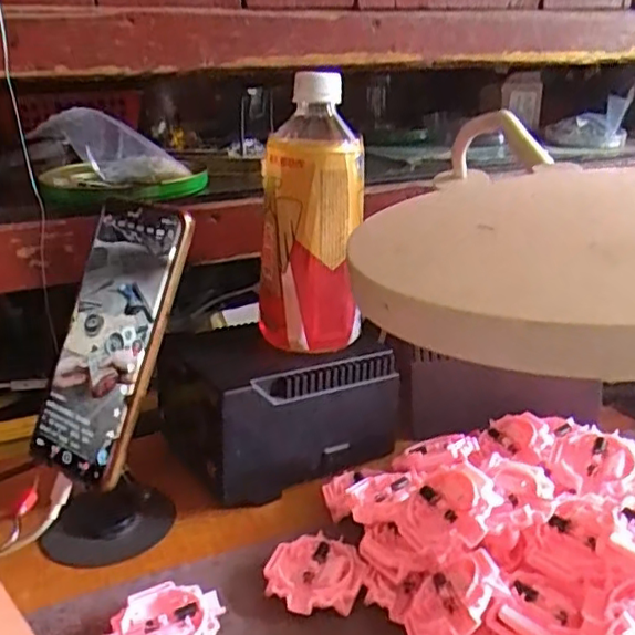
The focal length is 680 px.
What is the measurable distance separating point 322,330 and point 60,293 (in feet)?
0.647

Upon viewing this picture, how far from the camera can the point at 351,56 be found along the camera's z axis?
563 millimetres

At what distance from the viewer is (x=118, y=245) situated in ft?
1.347

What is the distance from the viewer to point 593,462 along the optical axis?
0.394 meters

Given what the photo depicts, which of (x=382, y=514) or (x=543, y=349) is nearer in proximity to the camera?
(x=543, y=349)

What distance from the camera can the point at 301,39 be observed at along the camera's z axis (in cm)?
55.0

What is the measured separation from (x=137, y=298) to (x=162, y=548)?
0.504ft

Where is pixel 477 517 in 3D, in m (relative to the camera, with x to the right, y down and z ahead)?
(0.080, 0.100, 0.341)

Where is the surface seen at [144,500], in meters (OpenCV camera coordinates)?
(-0.115, 0.122, 0.452)

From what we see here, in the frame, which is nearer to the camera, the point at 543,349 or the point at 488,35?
the point at 543,349

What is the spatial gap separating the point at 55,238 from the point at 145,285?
5.21 inches

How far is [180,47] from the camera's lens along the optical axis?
1.768ft

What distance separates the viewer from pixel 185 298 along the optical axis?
71.4 centimetres

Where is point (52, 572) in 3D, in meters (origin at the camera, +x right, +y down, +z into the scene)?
(-0.156, 0.150, 0.400)

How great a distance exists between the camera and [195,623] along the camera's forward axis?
340mm

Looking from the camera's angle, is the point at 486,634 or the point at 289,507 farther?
the point at 289,507

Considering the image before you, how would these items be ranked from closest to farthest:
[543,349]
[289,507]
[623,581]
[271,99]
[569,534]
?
[543,349]
[623,581]
[569,534]
[289,507]
[271,99]

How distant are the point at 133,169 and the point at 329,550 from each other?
33.8cm

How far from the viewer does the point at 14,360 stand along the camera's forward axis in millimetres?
652

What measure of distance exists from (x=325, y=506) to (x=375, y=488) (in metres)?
0.049

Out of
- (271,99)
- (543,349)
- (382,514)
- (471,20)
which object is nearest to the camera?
(543,349)

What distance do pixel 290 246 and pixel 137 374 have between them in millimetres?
135

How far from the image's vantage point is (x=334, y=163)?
44.2 cm
